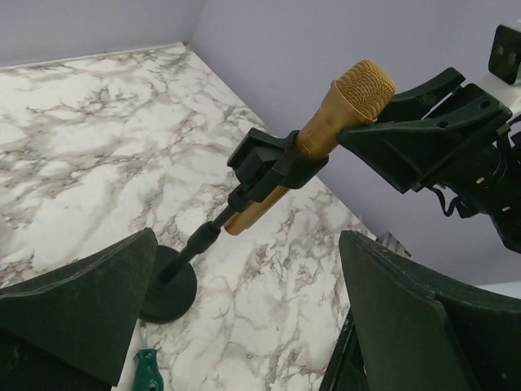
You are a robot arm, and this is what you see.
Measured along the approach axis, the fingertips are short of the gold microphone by 14.2 cm.
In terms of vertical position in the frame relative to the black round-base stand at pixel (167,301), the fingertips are further up.
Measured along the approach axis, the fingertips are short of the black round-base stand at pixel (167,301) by 8.4 cm.
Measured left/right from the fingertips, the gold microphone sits 8.3 cm to the right.
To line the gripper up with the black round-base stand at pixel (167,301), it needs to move 11.9 cm to the left.
